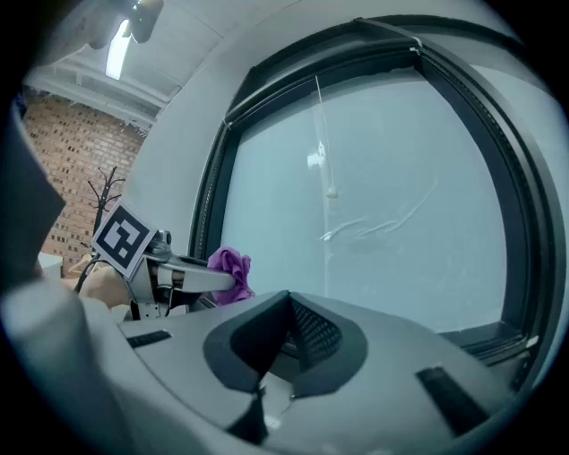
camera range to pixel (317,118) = 348 mm
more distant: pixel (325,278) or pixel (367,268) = pixel (325,278)
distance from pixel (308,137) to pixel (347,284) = 396 mm
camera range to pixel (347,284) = 232 mm
